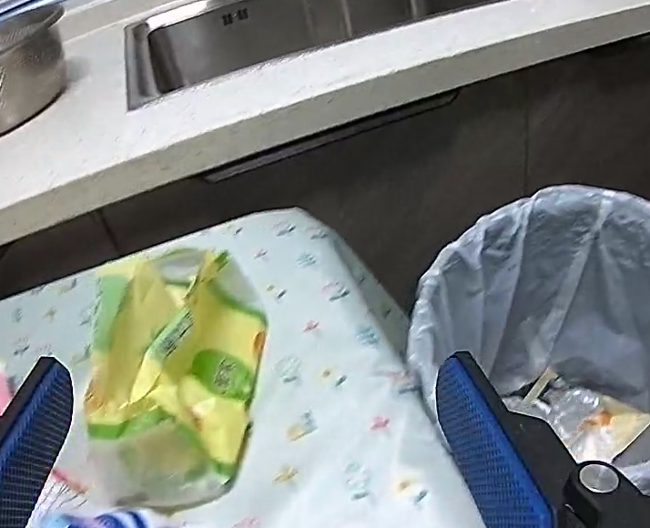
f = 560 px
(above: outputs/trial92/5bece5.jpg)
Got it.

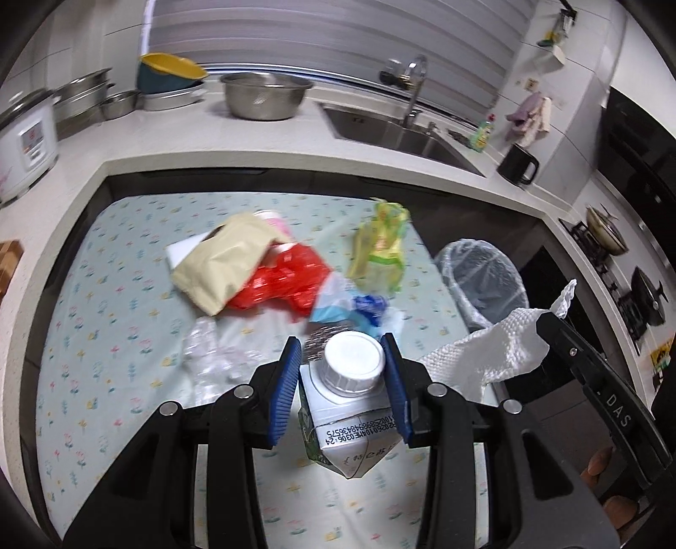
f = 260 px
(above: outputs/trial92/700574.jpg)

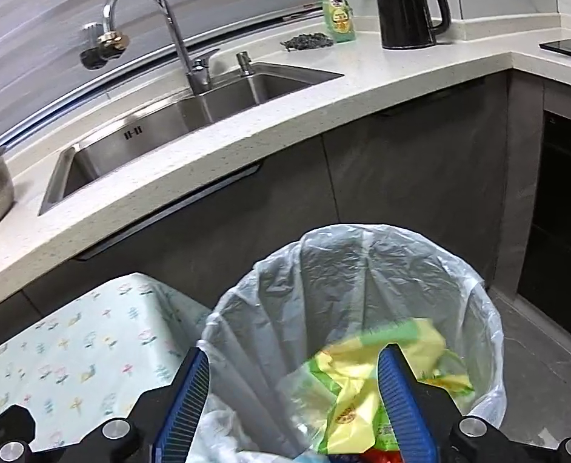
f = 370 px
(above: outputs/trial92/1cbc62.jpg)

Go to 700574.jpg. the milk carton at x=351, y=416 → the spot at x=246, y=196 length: 47 cm
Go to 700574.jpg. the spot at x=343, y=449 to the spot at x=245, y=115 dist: 73 cm
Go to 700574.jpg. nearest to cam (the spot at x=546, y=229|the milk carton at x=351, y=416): The milk carton at x=351, y=416
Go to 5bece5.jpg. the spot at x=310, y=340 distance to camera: 39 cm
